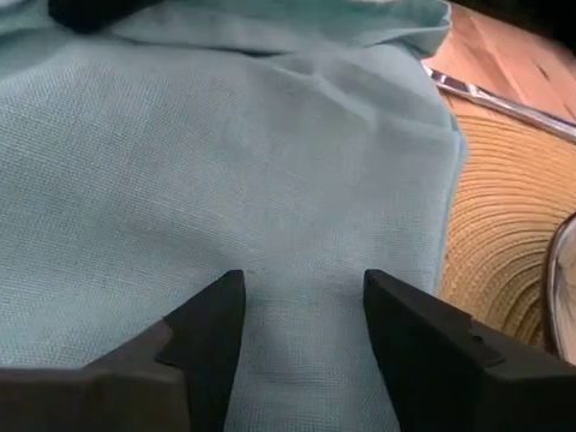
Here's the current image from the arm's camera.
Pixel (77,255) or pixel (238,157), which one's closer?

pixel (77,255)

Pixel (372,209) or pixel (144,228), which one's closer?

pixel (144,228)

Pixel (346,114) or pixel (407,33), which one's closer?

pixel (346,114)

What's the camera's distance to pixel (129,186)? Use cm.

approx. 10.2cm

